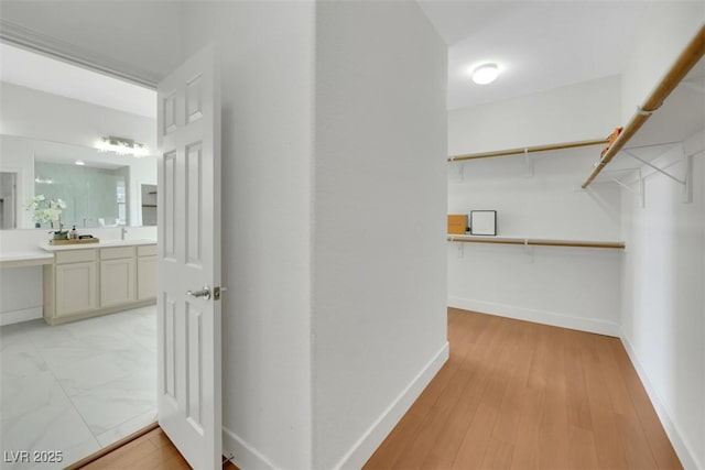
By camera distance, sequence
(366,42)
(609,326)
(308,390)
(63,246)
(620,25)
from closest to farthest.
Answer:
(308,390) → (366,42) → (620,25) → (609,326) → (63,246)

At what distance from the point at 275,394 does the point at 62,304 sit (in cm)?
358

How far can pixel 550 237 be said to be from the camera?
3.15m

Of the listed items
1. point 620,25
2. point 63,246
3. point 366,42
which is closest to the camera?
point 366,42

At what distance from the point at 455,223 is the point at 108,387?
3579mm

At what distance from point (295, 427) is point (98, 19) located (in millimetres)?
2149

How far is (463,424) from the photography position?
1.69 metres

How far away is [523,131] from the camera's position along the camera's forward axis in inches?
129

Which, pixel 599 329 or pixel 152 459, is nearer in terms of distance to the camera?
pixel 152 459

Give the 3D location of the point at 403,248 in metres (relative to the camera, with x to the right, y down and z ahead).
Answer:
(0.31, 0.08, 1.78)

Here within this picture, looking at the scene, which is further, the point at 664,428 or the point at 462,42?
the point at 462,42

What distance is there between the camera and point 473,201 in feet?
12.0

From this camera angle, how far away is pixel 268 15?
1.29 meters

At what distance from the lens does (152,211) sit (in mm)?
4520

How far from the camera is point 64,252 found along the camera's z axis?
331 cm

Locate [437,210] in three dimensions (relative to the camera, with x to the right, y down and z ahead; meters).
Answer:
(0.66, -0.19, 2.28)

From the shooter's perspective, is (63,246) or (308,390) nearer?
(308,390)

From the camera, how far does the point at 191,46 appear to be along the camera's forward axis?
1.71m

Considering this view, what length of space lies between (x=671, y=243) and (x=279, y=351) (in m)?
2.17

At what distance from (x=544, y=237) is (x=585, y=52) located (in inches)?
68.0

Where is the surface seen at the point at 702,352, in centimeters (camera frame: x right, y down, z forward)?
(150, 51, 126)

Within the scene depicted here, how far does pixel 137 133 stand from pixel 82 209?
4.34ft

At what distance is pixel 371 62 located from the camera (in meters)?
1.47
